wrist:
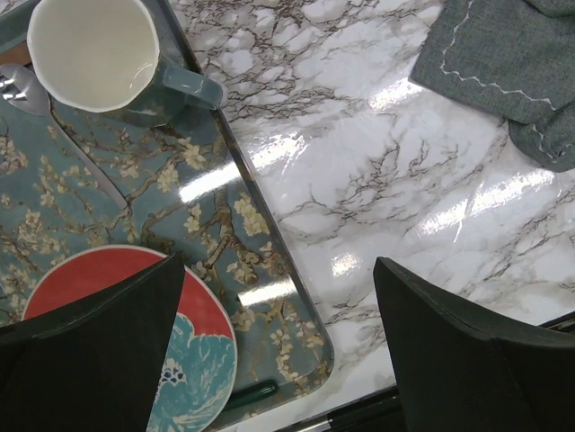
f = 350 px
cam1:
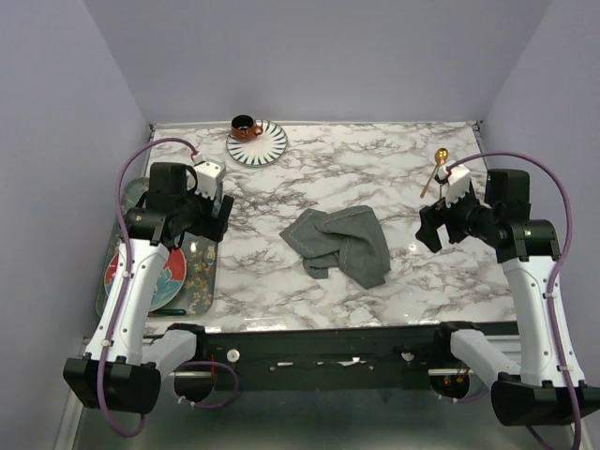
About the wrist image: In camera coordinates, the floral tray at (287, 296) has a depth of 35.5 centimeters.
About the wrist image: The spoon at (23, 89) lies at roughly 31.8 centimeters from the camera.
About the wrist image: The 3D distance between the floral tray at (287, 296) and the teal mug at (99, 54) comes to 26.1 centimeters.
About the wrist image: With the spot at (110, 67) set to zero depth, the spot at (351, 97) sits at 7.1 centimeters.
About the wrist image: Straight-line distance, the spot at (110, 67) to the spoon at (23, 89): 12.4 centimeters.
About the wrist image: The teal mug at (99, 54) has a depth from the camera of 25.4 centimeters.
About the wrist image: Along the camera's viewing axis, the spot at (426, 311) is 9.1 centimeters out.
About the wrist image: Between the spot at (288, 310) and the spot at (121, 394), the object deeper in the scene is the spot at (288, 310).
